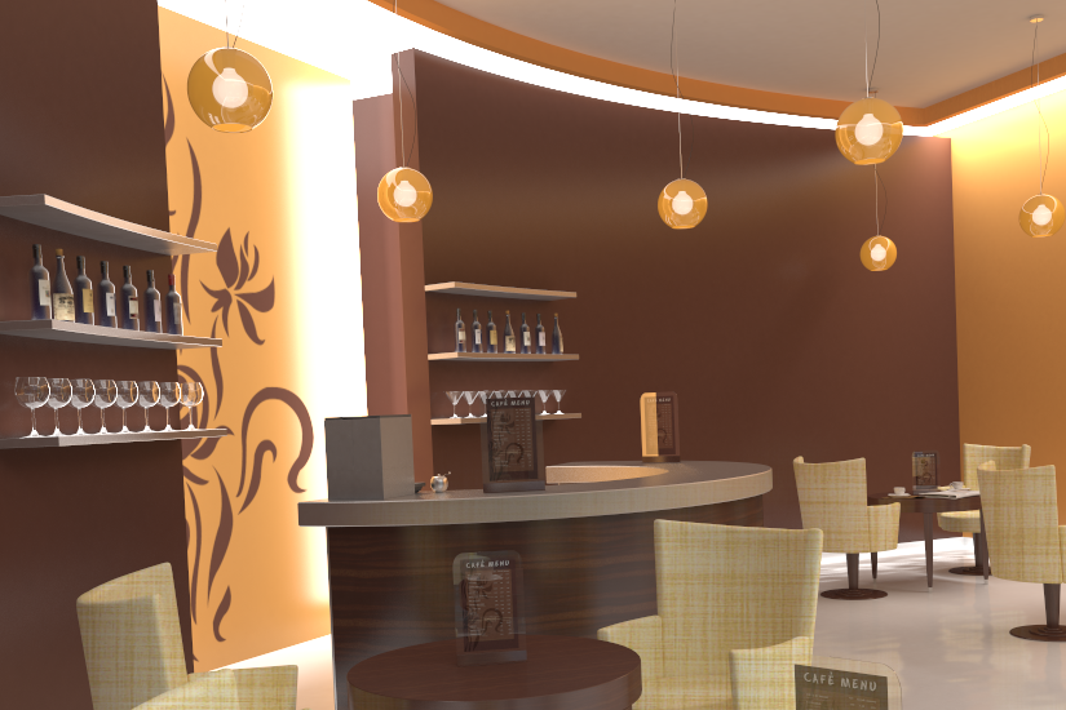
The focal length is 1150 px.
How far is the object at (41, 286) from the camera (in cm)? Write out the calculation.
Edge pixels: (39, 244), (41, 319)
Real size ≈ 28.1 cm
Size in pixels = sqrt((41 - 39)^2 + (319 - 244)^2) = 75 px
Depth = focal length * real size / size in pixels = 1150 * 28.1 / 75 = 430.9 cm
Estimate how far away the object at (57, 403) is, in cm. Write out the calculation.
Edge pixels: (60, 377), (58, 436)
Real size ≈ 22.4 cm
Size in pixels = sqrt((60 - 58)^2 + (436 - 377)^2) = 59 px
Depth = focal length * real size / size in pixels = 1150 * 22.4 / 59 = 436.6 cm
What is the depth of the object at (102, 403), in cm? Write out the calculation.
Edge pixels: (105, 379), (105, 433)
Real size ≈ 22.4 cm
Size in pixels = 433 - 379 = 54 px
Depth = focal length * real size / size in pixels = 1150 * 22.4 / 54 = 477.0 cm
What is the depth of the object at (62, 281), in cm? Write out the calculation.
Edge pixels: (60, 249), (63, 321)
Real size ≈ 28.1 cm
Size in pixels = sqrt((63 - 60)^2 + (321 - 249)^2) = 72 px
Depth = focal length * real size / size in pixels = 1150 * 28.1 / 72 = 448.8 cm
